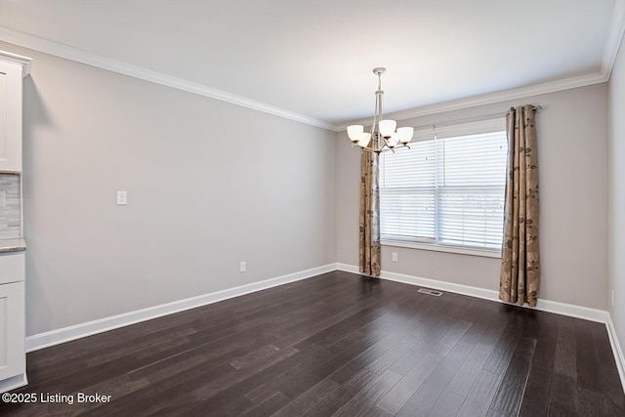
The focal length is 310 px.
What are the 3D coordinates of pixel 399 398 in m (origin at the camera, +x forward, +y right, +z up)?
(1.94, 0.54, -1.18)

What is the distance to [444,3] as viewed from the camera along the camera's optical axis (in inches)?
80.5

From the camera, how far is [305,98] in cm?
394

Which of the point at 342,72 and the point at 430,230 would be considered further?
the point at 430,230

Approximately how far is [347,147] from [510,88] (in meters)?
2.43

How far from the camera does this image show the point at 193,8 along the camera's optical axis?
2.12 meters

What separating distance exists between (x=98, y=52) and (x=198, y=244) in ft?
6.71

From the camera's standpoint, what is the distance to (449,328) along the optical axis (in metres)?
3.02

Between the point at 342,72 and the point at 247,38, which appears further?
the point at 342,72

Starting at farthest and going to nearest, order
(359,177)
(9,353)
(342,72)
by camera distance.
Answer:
(359,177), (342,72), (9,353)

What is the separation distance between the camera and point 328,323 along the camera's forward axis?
3.10 m

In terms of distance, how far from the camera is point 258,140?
4.19 m

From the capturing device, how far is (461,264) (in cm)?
412

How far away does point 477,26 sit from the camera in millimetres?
2318

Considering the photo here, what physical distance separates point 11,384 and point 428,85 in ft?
14.2

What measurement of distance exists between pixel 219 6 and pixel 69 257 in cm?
238

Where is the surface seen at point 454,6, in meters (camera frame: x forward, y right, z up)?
(2.07, 0.94, 1.34)

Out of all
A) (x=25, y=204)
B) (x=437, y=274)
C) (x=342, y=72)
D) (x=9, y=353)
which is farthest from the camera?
(x=437, y=274)

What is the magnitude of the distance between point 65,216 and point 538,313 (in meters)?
4.73

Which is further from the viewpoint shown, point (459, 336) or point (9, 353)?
point (459, 336)

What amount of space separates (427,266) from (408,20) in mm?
3215

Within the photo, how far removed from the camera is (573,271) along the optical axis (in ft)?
10.9

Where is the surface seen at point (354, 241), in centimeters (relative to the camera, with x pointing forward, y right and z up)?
(525, 70, -56)
